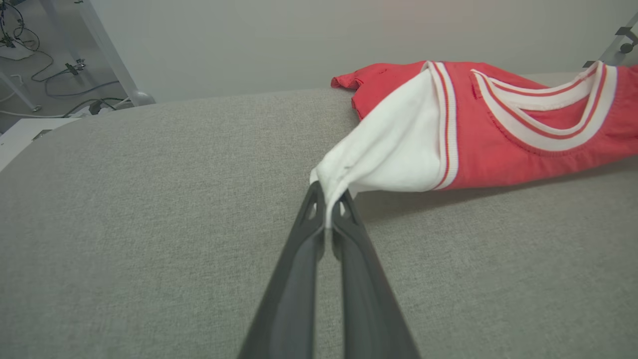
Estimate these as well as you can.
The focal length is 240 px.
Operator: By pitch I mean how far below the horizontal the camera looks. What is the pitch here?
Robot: 53°
